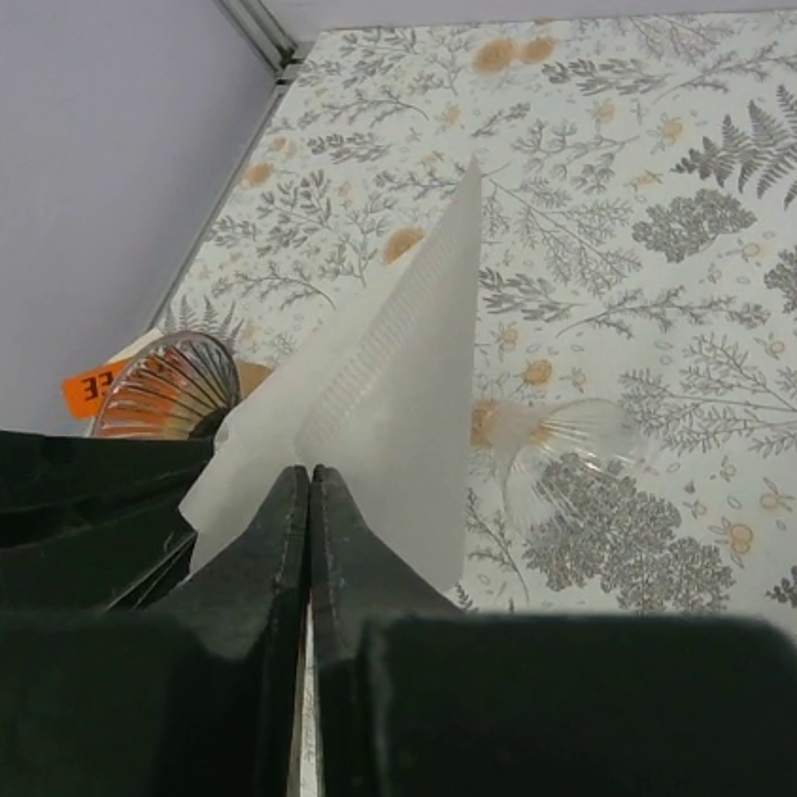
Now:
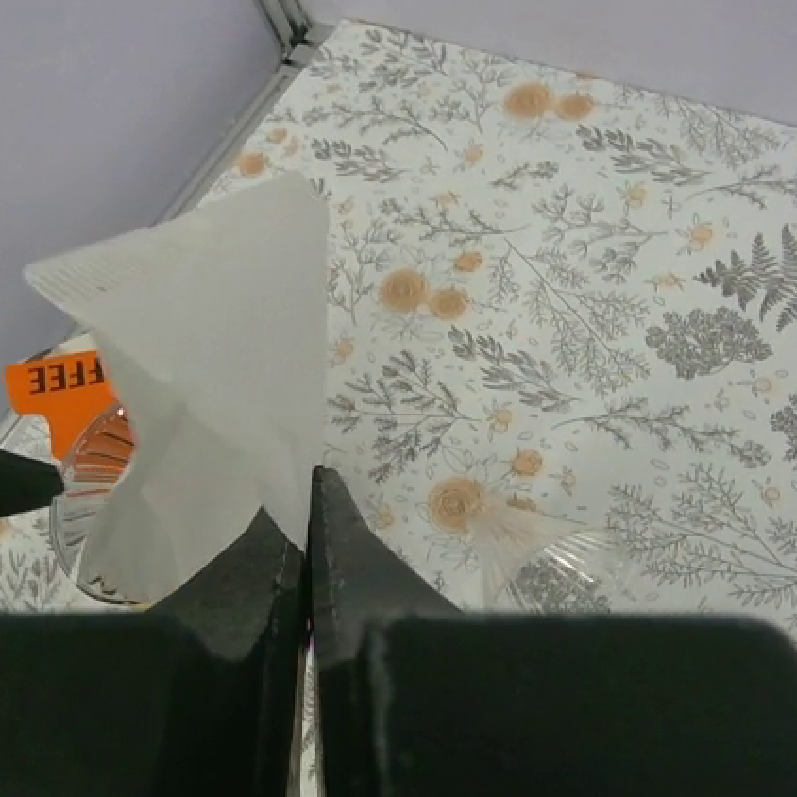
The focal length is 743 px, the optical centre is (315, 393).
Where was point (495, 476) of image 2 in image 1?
[510, 391]
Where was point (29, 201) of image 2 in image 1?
[68, 242]
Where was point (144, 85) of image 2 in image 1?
[153, 125]
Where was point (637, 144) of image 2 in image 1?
[599, 67]
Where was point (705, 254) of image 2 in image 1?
[678, 146]
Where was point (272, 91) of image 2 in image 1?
[270, 110]
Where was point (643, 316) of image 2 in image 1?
[627, 216]
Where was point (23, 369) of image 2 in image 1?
[77, 380]
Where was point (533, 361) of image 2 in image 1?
[531, 280]
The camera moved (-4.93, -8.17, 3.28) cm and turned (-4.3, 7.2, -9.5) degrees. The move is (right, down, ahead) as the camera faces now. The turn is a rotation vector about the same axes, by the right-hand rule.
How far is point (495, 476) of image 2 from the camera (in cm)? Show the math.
Same point in image 1: (510, 391)
Lens distortion: small
Corrected for the turn = (510, 391) rotated by (4.3, -7.2, 9.5) degrees = (416, 360)
Disparity in y = 360 - 476 = -116 px
Pixels from centre = 360 - 393 = -33 px
Depth = (focal length * move down - pixels from centre * move ahead) / disparity = (743 * (-8.17) - (-33) * 3.28) / (-116) = (-6070.31 - (-108.24)) / (-116) = -5962.07 / (-116) = 51.4 cm
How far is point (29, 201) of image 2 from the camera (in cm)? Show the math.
Same point in image 1: (68, 242)
Lens distortion: small
Corrected for the turn = (68, 242) rotated by (4.3, -7.2, 9.5) degrees = (-11, 124)
Disparity in y = 124 - 201 = -77 px
Pixels from centre = 124 - 393 = -269 px
Depth = (focal length * move down - pixels from centre * move ahead) / disparity = (743 * (-8.17) - (-269) * 3.28) / (-77) = (-6070.31 - (-882.32)) / (-77) = -5187.99 / (-77) = 67.4 cm
